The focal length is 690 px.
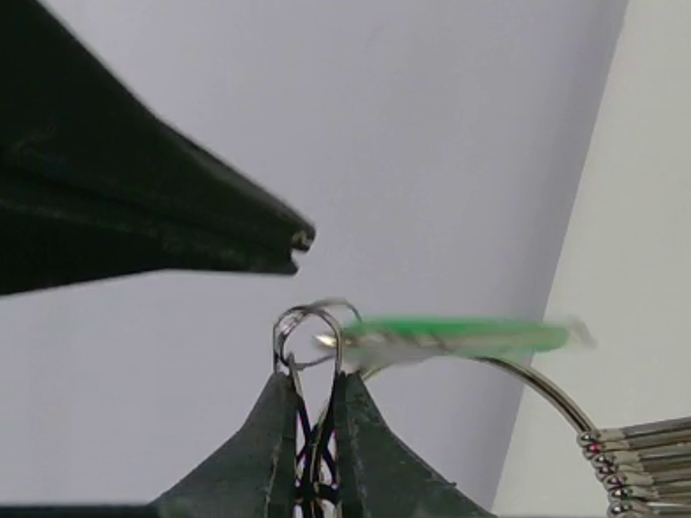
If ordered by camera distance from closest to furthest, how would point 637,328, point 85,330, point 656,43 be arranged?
point 637,328
point 656,43
point 85,330

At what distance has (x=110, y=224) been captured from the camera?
99 millimetres

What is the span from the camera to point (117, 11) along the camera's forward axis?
2.231ft

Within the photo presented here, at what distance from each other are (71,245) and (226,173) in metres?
0.028

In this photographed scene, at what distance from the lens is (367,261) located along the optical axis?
0.745m

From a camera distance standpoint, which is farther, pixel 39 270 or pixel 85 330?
pixel 85 330

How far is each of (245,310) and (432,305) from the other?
0.206 metres

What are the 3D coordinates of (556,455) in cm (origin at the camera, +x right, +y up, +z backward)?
(19.2, -17.9, -62.4)

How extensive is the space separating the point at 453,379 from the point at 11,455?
551mm

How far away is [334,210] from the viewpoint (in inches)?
28.75

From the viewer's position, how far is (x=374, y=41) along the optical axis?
681mm

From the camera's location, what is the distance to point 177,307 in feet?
2.512

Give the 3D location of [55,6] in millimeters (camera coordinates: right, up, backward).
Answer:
(-286, 249, -684)

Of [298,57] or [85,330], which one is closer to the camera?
[298,57]

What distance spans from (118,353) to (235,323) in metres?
0.144

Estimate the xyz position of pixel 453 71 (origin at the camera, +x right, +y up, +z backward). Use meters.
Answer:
(0.105, 0.182, -0.687)

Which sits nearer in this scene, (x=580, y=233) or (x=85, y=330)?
(x=580, y=233)

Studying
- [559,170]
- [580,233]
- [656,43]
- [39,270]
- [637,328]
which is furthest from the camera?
[559,170]

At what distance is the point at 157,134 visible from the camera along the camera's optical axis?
0.099 metres

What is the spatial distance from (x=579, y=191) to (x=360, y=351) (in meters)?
0.588

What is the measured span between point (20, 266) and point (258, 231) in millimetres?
38

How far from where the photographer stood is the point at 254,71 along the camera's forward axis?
692 mm

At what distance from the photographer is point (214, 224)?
11.1 centimetres
